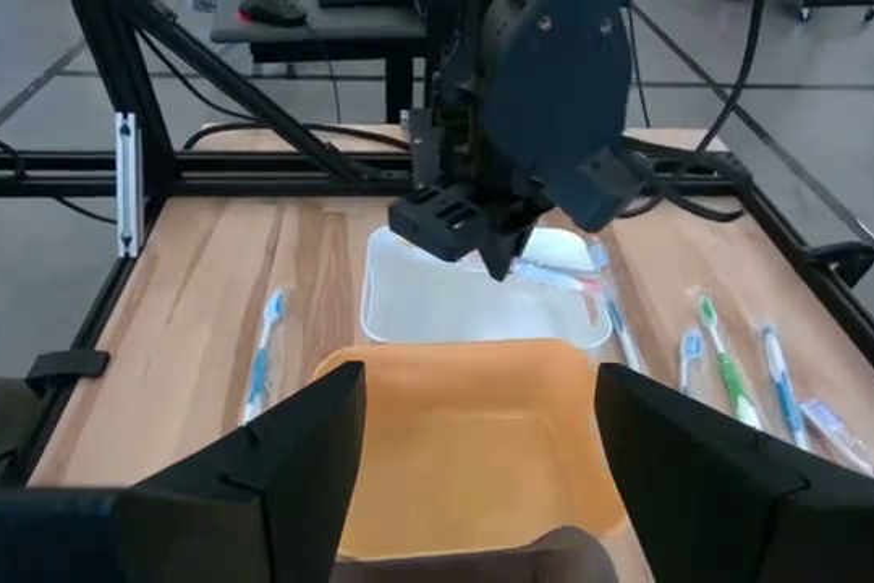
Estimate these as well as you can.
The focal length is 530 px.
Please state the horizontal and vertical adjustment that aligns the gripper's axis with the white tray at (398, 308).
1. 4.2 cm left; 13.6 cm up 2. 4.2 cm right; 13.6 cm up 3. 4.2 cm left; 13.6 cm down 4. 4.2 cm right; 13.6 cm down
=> 3.
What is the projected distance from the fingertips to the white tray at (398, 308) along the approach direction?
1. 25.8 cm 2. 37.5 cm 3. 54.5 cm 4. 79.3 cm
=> 2.
